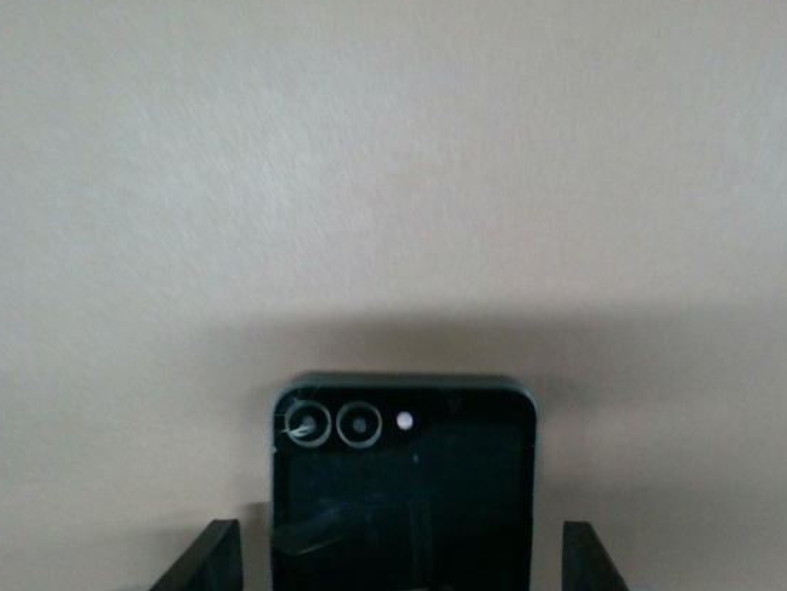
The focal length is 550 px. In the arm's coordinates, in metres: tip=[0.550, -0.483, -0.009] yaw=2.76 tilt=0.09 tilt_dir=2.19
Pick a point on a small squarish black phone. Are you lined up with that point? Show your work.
Small squarish black phone: at (400, 535)
Where the gripper would land: (402, 534)
Gap right in the picture ≈ 0.000 m
Gap up in the picture ≈ 0.010 m
Picture right, in the arm's axes = (cos(yaw), sin(yaw)) = (cos(2.76), sin(2.76)) = (-0.928, 0.372)
Picture up, in the arm's axes = (-sin(yaw), cos(yaw)) = (-0.372, -0.928)
Move = gap right × picture right + gap up × picture up = 0.000 × (-0.928, 0.372) + 0.010 × (-0.372, -0.928) = (-0.004, -0.009) m
Goal = tip + move = (0.550, -0.483) + (-0.004, -0.009) = (0.546, -0.492) m
Length of the move = √((-0.004)² + (-0.009)²) = 0.010 m
Lined up (within 0.02 m)? 0.010 < 0.02, so yes
